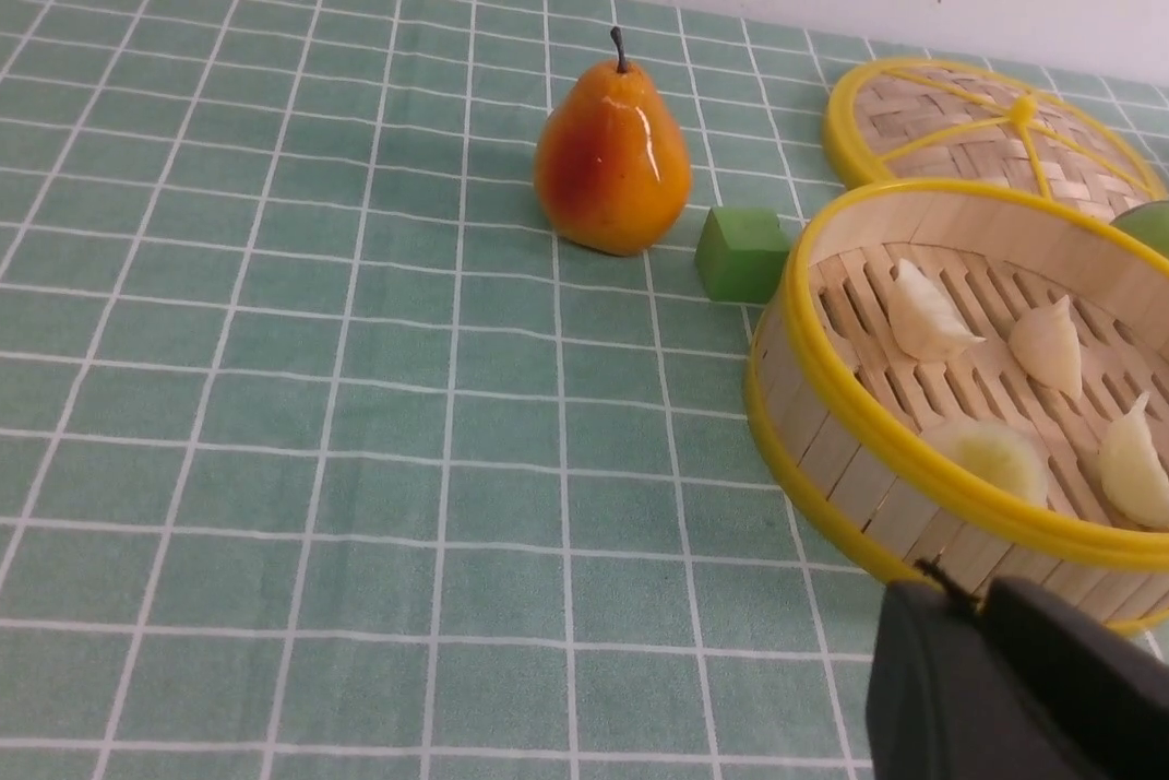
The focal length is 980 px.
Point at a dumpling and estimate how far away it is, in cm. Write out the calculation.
Position in the image: (931, 334)
Edges: (895, 285), (952, 356)
Size in pixels = √((952 − 895)² + (356 − 285)²) = 91 px
Real size ≈ 4.2 cm
Distance = focal length × real size / size in pixels = 980 × 4.2 / 91 = 45.2 cm
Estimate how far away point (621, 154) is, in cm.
46.1
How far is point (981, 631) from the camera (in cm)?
10.1
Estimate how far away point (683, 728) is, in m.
0.33
